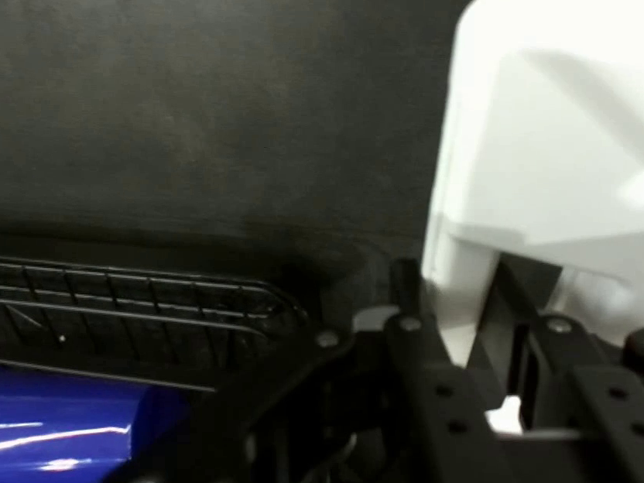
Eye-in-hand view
> how far is it the lid at (576, 162) to the surface at (128, 117)
265 mm
> Which of the surface at (45, 316) and the lid at (576, 162) is at the greater distance from the camera?
the surface at (45, 316)
> Does the surface at (579, 474) or the surface at (491, 330) sit farther from the camera?
the surface at (491, 330)
> Quick one: depth of the surface at (365, 264)?
337 mm
> Distance, the surface at (365, 264) to the surface at (491, 330)?
181 mm
> Is the surface at (128, 117) further back in the scene than the surface at (594, 255)?
yes
> Now find how far the surface at (45, 316) is from the surface at (594, 255).
329 mm
> Measure the surface at (579, 474) to the surface at (111, 20), straight line.
290 mm
